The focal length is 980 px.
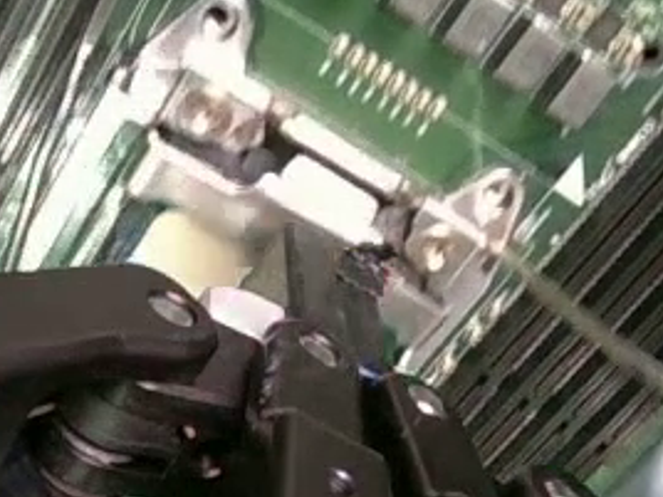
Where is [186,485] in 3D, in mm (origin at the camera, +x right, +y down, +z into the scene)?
(-17, 27, 111)

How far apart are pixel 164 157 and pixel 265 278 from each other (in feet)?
0.084

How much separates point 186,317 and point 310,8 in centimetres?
6.3

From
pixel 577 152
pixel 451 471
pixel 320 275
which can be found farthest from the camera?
pixel 577 152

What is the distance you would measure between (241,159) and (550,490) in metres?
0.074

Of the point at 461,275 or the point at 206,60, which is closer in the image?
the point at 206,60

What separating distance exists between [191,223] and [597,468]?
99 mm

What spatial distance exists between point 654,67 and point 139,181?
0.085 metres

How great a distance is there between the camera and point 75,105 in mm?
159

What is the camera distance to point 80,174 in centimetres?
16.4

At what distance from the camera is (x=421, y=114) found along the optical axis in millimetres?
166

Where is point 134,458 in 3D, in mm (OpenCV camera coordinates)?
(-22, 23, 106)

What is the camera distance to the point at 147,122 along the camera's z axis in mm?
159

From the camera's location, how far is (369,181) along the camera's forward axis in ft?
0.544

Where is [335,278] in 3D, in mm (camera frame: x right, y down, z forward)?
(0, 5, 150)

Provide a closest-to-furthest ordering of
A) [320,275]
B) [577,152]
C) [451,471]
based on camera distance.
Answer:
1. [451,471]
2. [320,275]
3. [577,152]

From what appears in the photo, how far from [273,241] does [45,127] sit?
0.042 meters

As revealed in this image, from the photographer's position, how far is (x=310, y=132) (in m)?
0.161

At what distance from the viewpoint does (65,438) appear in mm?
102

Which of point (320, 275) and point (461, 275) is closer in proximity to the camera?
point (320, 275)

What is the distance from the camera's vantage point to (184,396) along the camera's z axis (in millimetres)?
109

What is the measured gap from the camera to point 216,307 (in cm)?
13.3
